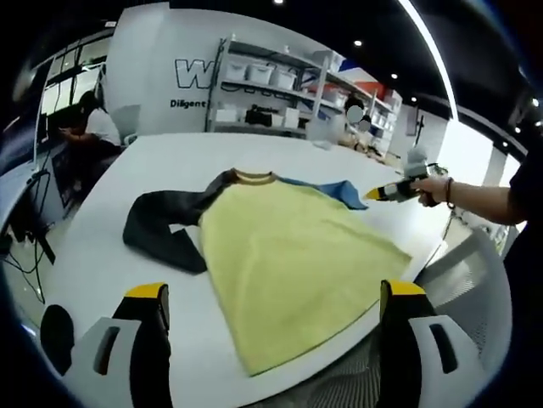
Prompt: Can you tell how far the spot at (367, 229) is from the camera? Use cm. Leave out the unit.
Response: 37.9

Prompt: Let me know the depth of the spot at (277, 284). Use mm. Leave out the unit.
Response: 220

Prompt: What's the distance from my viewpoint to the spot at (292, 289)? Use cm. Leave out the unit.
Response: 21.8

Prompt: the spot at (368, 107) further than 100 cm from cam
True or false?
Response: true

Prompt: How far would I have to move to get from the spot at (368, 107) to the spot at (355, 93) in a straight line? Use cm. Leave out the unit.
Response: 42.3

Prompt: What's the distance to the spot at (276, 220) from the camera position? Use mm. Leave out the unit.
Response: 345

